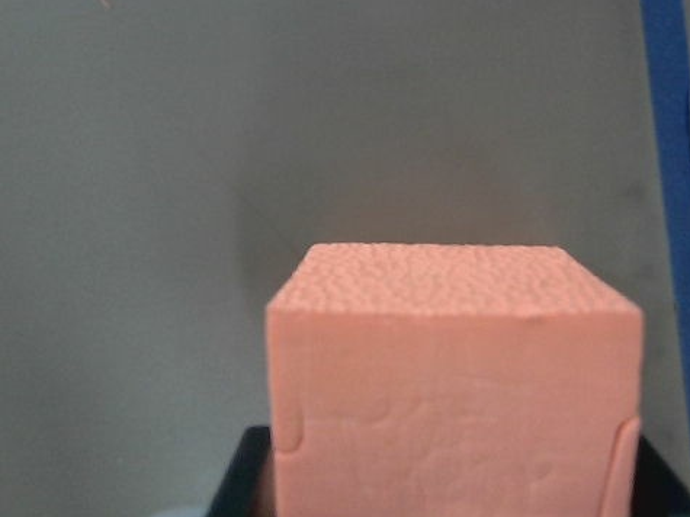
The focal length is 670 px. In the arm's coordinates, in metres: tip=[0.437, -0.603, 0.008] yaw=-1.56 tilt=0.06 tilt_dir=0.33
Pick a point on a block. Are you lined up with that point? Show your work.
Block: at (456, 381)
Going straight down, the gripper lands at: (435, 433)
Gap right in the picture ≈ 0.001 m
Gap up in the picture ≈ 0.033 m
Picture right, in the arm's axes = (cos(yaw), sin(yaw)) = (cos(-1.56), sin(-1.56)) = (0.011, -1.000)
Picture up, in the arm's axes = (-sin(yaw), cos(yaw)) = (1.000, 0.011)
Move = gap right × picture right + gap up × picture up = 0.001 × (0.011, -1.000) + 0.033 × (1.000, 0.011) = (0.033, -0.001) m
Target = tip + move = (0.437, -0.603) + (0.033, -0.001) = (0.470, -0.604) m
Length of the move = √(0.033² + (-0.001)²) = 0.033 m
Lined up (within 0.02 m)? 0.033 ≥ 0.02, so no
